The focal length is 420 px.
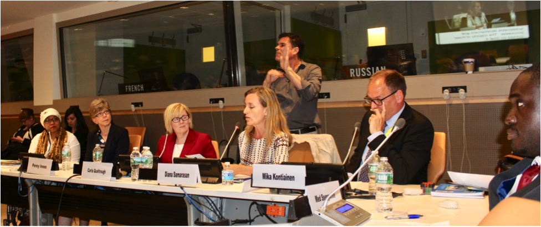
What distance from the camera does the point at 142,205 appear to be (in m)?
2.34

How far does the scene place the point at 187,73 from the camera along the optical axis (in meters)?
5.77

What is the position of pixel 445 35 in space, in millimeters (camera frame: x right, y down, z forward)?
(2039, -902, 4887)

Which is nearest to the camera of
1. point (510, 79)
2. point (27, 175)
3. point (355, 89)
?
point (27, 175)

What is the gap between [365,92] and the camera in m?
4.18

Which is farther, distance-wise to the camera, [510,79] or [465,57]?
[465,57]

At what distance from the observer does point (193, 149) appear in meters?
2.88

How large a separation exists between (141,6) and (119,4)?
17.1 inches

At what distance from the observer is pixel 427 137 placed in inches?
87.0

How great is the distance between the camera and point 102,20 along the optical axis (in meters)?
6.47

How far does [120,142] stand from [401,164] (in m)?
2.31

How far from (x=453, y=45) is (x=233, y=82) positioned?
8.65 ft

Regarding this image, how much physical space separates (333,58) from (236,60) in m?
1.24

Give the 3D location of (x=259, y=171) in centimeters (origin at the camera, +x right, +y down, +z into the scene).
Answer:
(-5, 27, 195)

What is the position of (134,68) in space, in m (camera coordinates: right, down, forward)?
(-2.04, -0.67, 6.30)

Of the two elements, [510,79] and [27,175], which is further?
[510,79]

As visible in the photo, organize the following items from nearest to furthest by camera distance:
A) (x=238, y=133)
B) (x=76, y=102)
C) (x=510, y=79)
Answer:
(x=510, y=79)
(x=238, y=133)
(x=76, y=102)

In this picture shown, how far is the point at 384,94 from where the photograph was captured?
2.35m

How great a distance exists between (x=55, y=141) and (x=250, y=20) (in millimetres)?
2770

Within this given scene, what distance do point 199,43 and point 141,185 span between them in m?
3.70

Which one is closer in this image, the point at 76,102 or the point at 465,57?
the point at 465,57

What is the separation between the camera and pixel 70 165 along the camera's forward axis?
3199 mm

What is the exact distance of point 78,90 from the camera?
696 centimetres
